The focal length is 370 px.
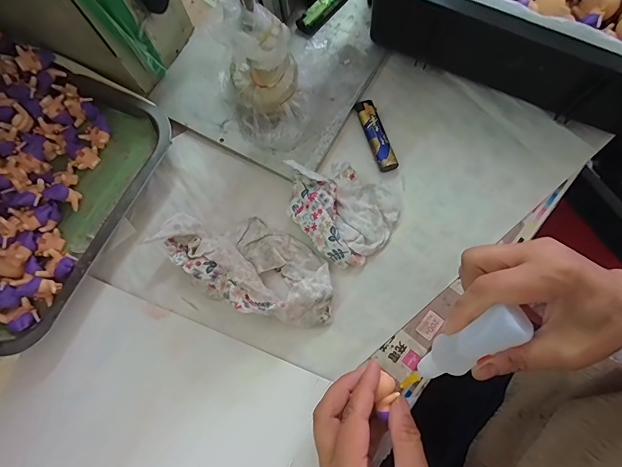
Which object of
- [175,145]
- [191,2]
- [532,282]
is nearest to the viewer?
[532,282]

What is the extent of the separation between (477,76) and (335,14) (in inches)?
6.81

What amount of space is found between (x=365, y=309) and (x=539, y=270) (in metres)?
0.157

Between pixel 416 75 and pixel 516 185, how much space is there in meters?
0.158

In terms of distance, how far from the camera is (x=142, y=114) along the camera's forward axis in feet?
1.252

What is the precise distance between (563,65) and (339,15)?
9.33 inches

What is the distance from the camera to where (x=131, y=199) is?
1.153 feet

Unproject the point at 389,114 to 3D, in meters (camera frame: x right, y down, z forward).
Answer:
(0.084, -0.126, 0.390)

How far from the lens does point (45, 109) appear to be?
37.6 cm

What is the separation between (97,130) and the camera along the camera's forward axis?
38.1 cm

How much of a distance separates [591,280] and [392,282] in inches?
6.23

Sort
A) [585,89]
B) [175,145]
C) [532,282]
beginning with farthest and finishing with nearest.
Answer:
[175,145] → [585,89] → [532,282]

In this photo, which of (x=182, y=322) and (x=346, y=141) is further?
(x=346, y=141)

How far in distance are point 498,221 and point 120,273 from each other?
366mm

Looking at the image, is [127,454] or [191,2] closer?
[127,454]

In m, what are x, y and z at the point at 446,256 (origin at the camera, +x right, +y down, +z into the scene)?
(0.127, 0.021, 0.345)

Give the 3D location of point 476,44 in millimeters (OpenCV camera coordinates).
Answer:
(149, -169, 331)

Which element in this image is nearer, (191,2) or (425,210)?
(425,210)

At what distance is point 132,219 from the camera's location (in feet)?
1.234

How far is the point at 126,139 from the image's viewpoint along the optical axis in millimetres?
390

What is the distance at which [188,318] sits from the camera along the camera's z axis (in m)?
0.348

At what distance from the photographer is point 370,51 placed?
40.4 cm

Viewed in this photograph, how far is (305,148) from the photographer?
380mm
